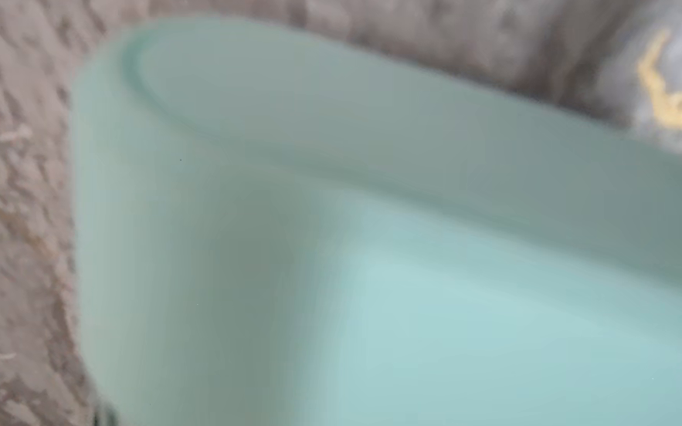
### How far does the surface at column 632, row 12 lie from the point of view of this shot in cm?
5.2 centimeters

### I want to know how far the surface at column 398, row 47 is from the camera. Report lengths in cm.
5.6 centimeters

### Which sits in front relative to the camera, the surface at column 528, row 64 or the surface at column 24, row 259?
the surface at column 528, row 64

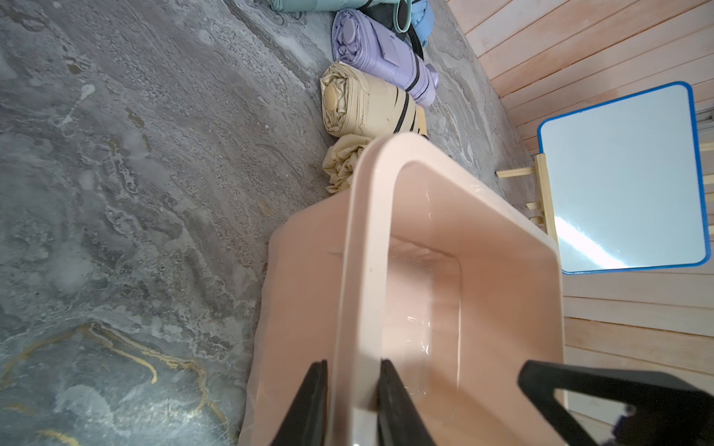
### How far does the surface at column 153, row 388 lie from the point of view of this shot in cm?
15.5 centimeters

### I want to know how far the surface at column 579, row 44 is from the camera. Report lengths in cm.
50.1 centimeters

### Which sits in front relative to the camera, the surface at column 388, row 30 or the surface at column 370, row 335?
the surface at column 370, row 335

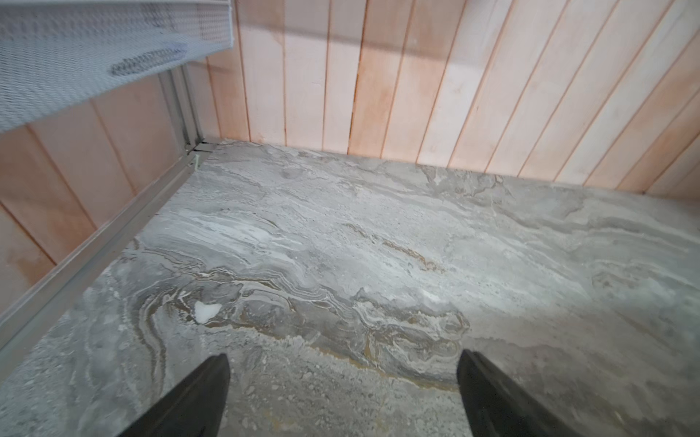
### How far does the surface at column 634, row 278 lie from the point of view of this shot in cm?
28.9 centimeters

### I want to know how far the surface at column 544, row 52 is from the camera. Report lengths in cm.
37.2 centimeters

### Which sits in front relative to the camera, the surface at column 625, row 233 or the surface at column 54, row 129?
the surface at column 54, row 129

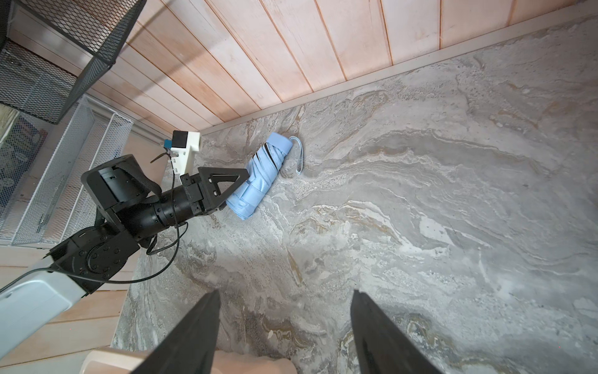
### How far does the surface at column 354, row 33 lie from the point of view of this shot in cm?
31.9 centimeters

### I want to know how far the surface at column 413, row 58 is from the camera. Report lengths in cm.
33.1 centimeters

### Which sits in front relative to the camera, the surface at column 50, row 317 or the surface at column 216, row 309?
the surface at column 216, row 309

